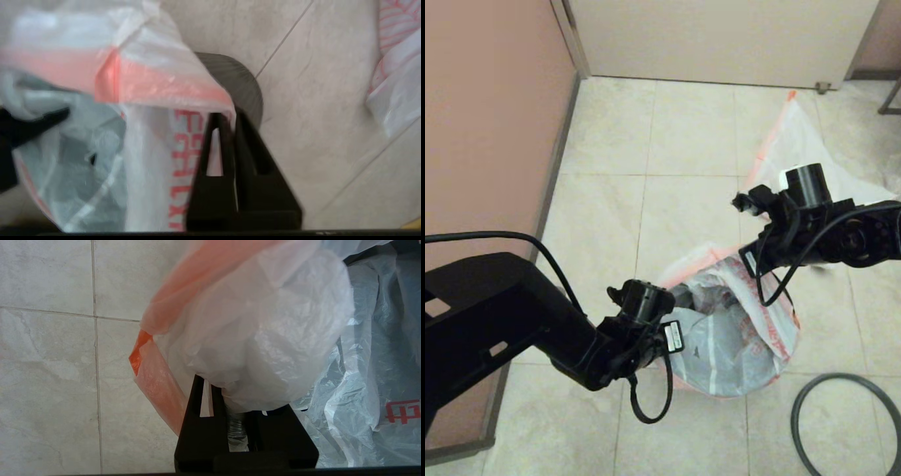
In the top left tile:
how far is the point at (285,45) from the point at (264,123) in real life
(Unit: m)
0.153 metres
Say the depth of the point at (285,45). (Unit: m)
0.381 metres
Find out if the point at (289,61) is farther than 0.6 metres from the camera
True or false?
false
